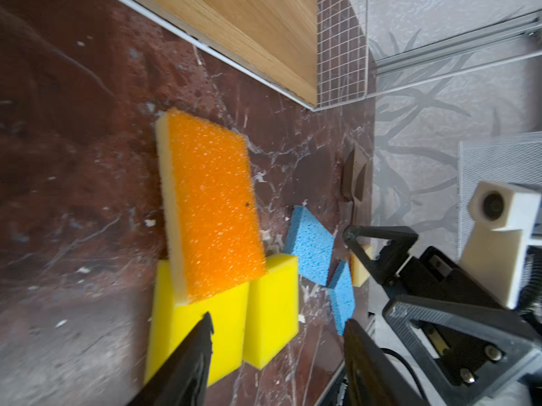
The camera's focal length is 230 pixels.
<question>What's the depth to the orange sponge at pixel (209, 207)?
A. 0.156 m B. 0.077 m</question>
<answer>A. 0.156 m</answer>
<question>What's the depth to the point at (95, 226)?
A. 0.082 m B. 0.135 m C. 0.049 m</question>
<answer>B. 0.135 m</answer>
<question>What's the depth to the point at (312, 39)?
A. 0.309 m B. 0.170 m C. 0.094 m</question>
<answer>A. 0.309 m</answer>
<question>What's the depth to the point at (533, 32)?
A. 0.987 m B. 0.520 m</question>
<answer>B. 0.520 m</answer>
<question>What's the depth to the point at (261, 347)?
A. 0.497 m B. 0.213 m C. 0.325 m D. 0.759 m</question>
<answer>B. 0.213 m</answer>
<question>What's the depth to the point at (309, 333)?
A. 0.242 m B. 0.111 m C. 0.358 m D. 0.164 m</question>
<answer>C. 0.358 m</answer>
